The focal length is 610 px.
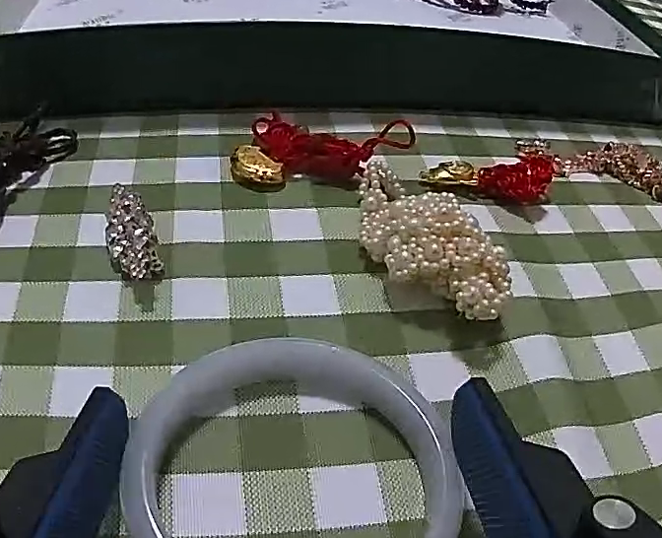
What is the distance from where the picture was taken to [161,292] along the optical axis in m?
0.157

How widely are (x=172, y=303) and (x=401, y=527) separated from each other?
0.265ft

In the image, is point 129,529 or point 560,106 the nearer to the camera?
point 129,529

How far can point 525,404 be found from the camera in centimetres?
14.1

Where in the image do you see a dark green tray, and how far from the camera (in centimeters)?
(313, 78), 22.1 centimeters

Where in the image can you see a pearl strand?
[438, 255]

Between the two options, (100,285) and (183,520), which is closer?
(183,520)

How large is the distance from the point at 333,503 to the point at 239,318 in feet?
0.179

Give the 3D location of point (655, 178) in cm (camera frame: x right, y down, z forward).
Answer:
(13.3, -3.5, 21.9)

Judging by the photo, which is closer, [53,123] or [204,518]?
[204,518]

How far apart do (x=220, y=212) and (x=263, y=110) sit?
0.063 metres

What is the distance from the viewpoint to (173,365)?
14.1cm

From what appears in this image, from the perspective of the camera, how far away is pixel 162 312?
0.497 ft

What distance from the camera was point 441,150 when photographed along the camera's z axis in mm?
221

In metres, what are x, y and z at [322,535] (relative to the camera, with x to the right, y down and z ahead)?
(-0.001, 0.054, 0.115)

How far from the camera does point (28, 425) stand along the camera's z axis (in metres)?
0.123

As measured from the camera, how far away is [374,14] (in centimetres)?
31.2

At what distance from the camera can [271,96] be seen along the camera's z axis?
8.85 inches

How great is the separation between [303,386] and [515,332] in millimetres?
60

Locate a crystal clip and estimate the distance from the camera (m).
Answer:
(133, 231), 0.164 m
